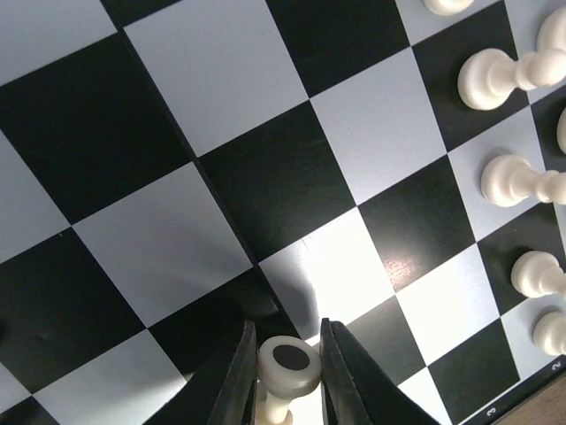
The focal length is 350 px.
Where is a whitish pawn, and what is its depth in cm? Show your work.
Location: (549, 336)
Edges: (549, 313), (549, 354)
Size in the image = 354 − 313 = 41 px
Real size ≈ 1.4 cm
Depth = focal length × real size / size in the image = 350 × 1.4 / 41 = 12.0 cm
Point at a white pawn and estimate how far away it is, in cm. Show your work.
Location: (509, 181)
Edges: (523, 158), (523, 199)
Size in the image = 199 − 158 = 41 px
Real size ≈ 1.2 cm
Depth = focal length × real size / size in the image = 350 × 1.2 / 41 = 10.2 cm
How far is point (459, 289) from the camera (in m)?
0.11
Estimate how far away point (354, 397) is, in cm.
6.1
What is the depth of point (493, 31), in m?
0.10
